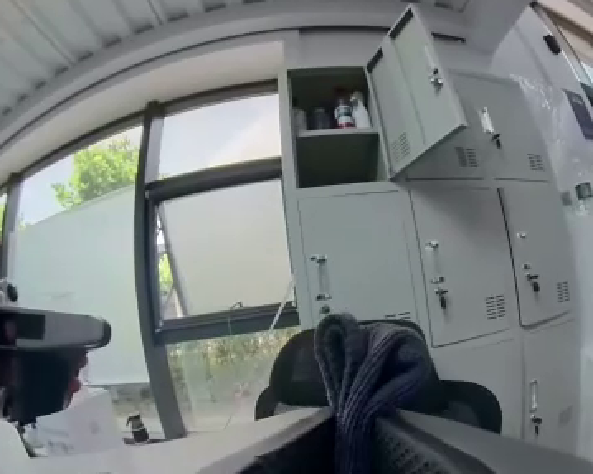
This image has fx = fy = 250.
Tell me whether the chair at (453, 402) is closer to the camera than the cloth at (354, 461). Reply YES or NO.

NO

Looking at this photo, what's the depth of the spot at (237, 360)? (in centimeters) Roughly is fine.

136

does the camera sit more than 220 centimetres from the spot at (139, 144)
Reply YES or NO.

NO

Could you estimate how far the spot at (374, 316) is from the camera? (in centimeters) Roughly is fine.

57

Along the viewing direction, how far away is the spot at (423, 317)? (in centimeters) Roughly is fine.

55

